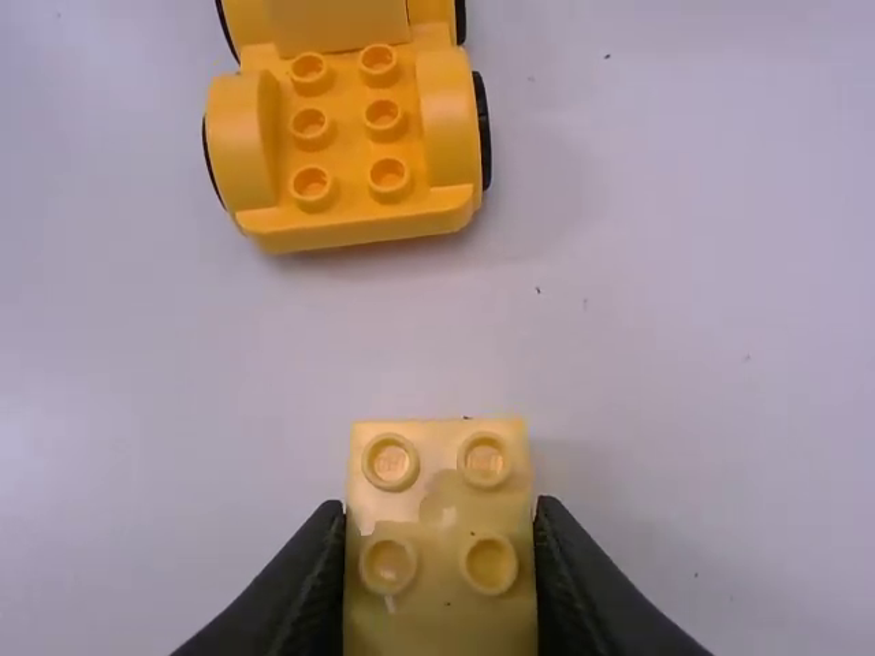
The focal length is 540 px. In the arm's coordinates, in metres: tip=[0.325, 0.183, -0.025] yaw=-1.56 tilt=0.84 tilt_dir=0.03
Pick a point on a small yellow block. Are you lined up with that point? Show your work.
Small yellow block: pixel (438, 479)
Where the gripper would land if it went straight down: (443, 530)
Offset right in the image ≈ -0.001 m
Offset up in the image ≈ 0.008 m
Image right, in the arm's axes = (cos(yaw), sin(yaw)) = (cos(-1.56), sin(-1.56)) = (0.011, -1.000)
Image up, in the arm's axes = (-sin(yaw), cos(yaw)) = (1.000, 0.011)
Move = offset right · image right + offset up · image up = -0.001 · (0.011, -1.000) + 0.008 · (1.000, 0.011) = (0.008, 0.001) m
Goal = tip + move = (0.325, 0.183) + (0.008, 0.001) = (0.333, 0.184) m
Distance to move = √(0.008² + 0.001²) = 0.008 m
Lined up (within 0.02 m)? 0.008 < 0.02, so yes
